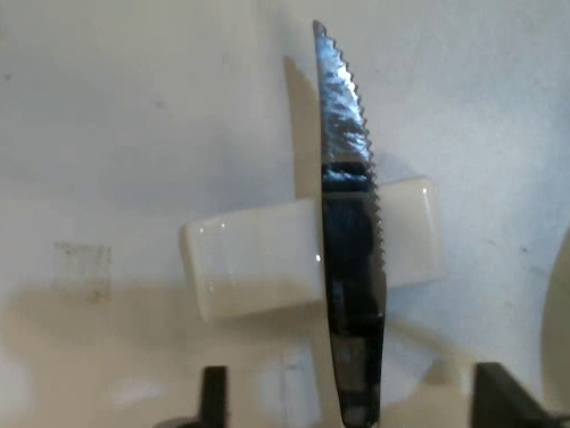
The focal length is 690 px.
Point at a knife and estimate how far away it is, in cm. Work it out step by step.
Pixel: (350, 211)
Endpoints: (324, 263), (382, 258)
Apparent size = sqrt((382 - 324)**2 + (263 - 258)**2) = 58 px
Physical size ~ 1.6 cm
Distance = focal length * physical size / apparent size = 690 * 1.6 / 58 = 19.0 cm
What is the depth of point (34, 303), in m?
0.23
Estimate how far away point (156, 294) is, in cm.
22.3
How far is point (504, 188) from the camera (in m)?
0.21
